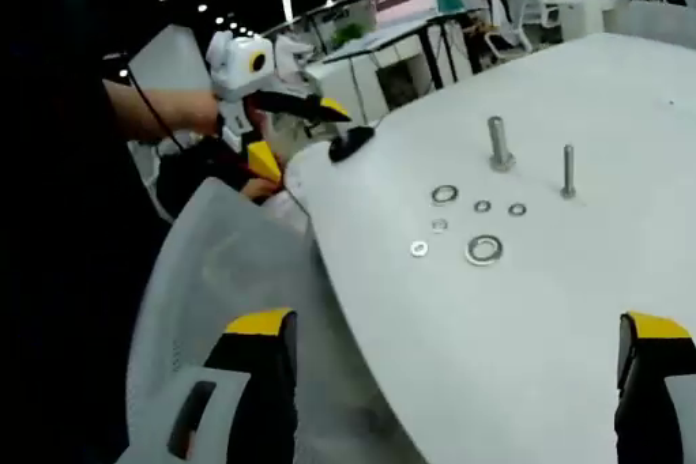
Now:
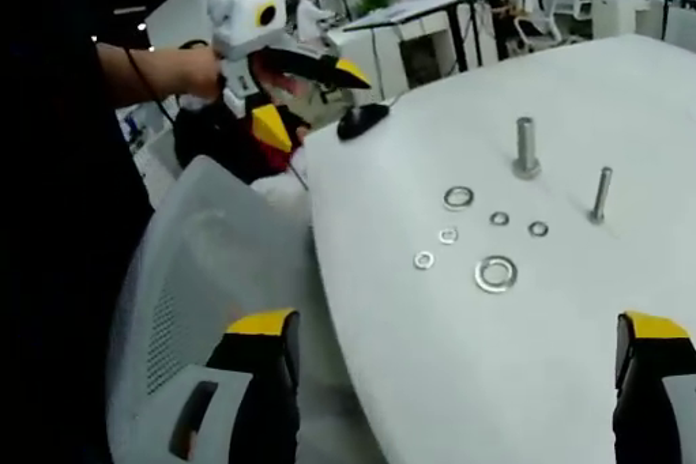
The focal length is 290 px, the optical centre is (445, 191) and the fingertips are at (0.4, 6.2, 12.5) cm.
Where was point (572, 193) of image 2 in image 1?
[546, 177]
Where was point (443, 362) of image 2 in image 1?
[444, 331]
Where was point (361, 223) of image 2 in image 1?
[360, 228]
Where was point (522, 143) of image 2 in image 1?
[495, 140]
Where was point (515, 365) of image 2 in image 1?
[509, 325]
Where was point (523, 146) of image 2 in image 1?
[497, 142]
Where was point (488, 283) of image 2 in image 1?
[477, 258]
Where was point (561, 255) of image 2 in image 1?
[540, 229]
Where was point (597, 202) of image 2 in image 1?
[566, 178]
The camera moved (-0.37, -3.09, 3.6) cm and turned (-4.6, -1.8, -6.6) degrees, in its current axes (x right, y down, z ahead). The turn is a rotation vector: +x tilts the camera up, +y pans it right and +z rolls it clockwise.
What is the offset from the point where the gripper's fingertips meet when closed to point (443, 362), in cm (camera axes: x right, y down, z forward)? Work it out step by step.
Match in image 1: (444, 331)
Lens distortion: too large to triangulate
Depth by eye ≈ 18.6 cm
Right of the camera ≈ -0.1 cm
Down from the camera ≈ 12.5 cm
From the fingertips = (right, down, depth) − fingertips = (-0.1, 12.5, 18.6) − (0.4, 6.2, 12.5) = (-0.5, 6.3, 6.1) cm
Would the fingertips close on that exact spot? no
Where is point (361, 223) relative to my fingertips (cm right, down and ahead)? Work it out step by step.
Match in image 1: (360, 228)
Lens distortion: small
With the camera's turn undone = (360, 228) rotated by (4.6, 1.8, 6.6) degrees = (368, 195)
Disparity in y = 195 − 223 = -28 px
Pixels from centre = 195 − 191 = 4 px
Depth = (focal length × move down − pixels from centre × move ahead) / disparity = (290 × (-3.09) − 4 × 3.6) / (-28) = (-896.1 − 14.4) / (-28) = -910.5 / (-28) = 32.5 cm
Right of the camera ≈ -9.7 cm
Down from the camera ≈ 3.7 cm
From the fingertips = (right, down, depth) − fingertips = (-9.7, 3.7, 32.5) − (0.4, 6.2, 12.5) = (-10.1, -2.5, 20.0) cm
Would the fingertips close on that exact spot? no
